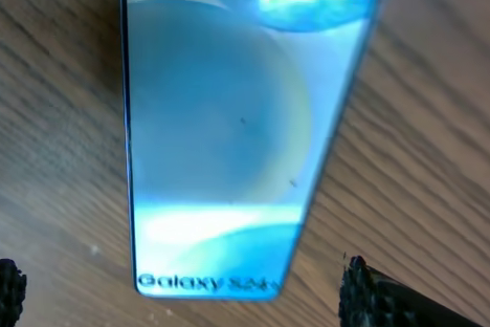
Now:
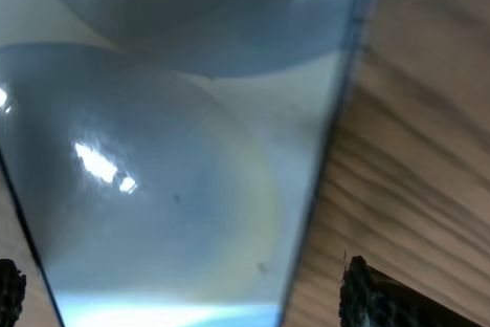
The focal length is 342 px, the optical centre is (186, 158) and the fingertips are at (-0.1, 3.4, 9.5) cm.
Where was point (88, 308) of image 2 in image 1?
[154, 216]
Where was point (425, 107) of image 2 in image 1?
[415, 68]
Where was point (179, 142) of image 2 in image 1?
[247, 80]
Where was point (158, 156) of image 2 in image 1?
[231, 90]
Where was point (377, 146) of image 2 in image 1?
[381, 95]
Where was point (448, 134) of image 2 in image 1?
[428, 89]
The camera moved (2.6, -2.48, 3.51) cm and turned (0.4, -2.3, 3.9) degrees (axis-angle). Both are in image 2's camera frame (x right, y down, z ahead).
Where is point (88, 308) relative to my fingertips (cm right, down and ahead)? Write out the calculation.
In image 1: (154, 216)
Lens distortion: small
Corrected for the turn = (154, 216) rotated by (-0.4, 2.3, -3.9) degrees = (172, 220)
Parallax in y = 220 - 308 = -88 px
Pixels from centre = 220 - 158 = 62 px
Depth = (focal length * move down - pixels from centre * move ahead) / parallax = (342 * (-2.48) - 62 * 3.51) / (-88) = (-848.16 - 217.62) / (-88) = -1065.78 / (-88) = 12.1 cm
Right of the camera = (x - centre x) * depth / focal length = (88 - 186) * 12.1 / 342 = -3.5 cm
Down from the camera = (y - centre y) * depth / focal length = (308 - 158) * 12.1 / 342 = 5.3 cm
Offset = (right, down, depth) - fingertips = (-3.5, 5.3, 12.1) - (-0.1, 3.4, 9.5) = (-3.4, 1.9, 2.6) cm
Between the fingers? no
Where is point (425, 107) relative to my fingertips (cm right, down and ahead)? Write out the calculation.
In image 1: (415, 68)
Lens distortion: small
Corrected for the turn = (415, 68) rotated by (-0.4, 2.3, -3.9) degrees = (428, 52)
Parallax in y = 52 - 107 = -55 px
Pixels from centre = 52 - 158 = -106 px
Depth = (focal length * move down - pixels from centre * move ahead) / parallax = (342 * (-2.48) - (-106) * 3.51) / (-55) = (-848.16 - (-372.06)) / (-55) = -476.1 / (-55) = 8.7 cm
Right of the camera = (x - centre x) * depth / focal length = (425 - 186) * 8.7 / 342 = 6.1 cm
Down from the camera = (y - centre y) * depth / focal length = (107 - 158) * 8.7 / 342 = -1.3 cm
Offset = (right, down, depth) - fingertips = (6.1, -1.3, 8.7) - (-0.1, 3.4, 9.5) = (6.2, -4.7, -0.8) cm
Between the fingers? no
